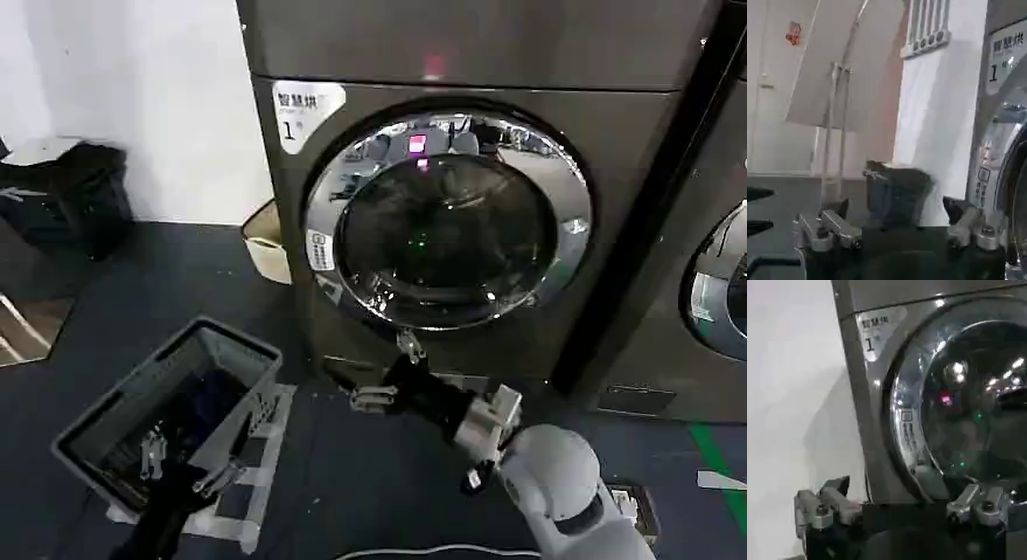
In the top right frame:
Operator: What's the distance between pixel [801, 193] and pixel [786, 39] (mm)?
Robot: 1881
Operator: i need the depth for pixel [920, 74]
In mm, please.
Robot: 2060
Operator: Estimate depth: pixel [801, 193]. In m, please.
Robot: 2.446
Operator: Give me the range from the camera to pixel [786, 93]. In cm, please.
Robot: 309.2
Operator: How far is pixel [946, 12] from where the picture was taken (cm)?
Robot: 185.3
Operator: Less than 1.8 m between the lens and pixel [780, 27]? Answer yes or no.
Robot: no
